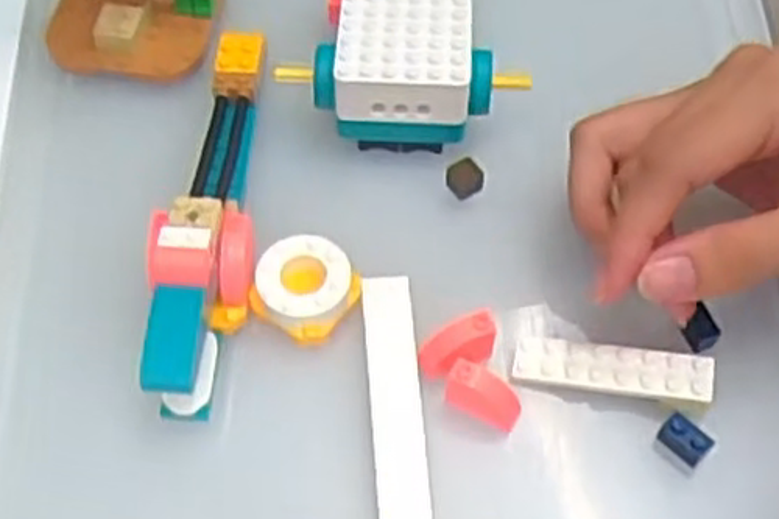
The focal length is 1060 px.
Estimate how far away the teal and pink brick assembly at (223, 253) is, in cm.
36.1
